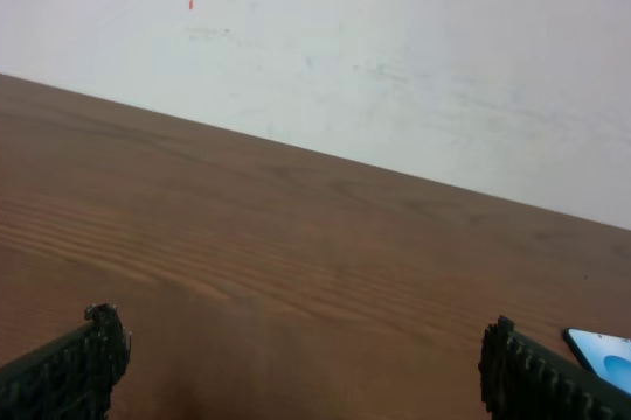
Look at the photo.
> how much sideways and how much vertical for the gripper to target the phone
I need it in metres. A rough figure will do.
0.29 m right; 0.21 m down
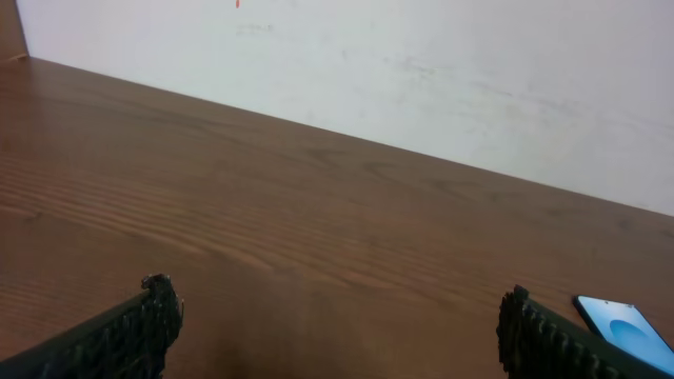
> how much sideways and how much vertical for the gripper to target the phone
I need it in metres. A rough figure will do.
0.29 m right; 0.21 m down
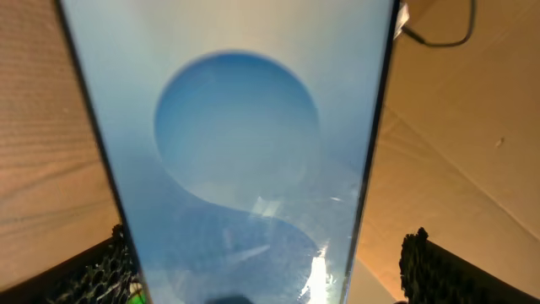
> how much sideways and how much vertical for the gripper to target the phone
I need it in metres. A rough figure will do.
0.01 m left; 0.06 m up
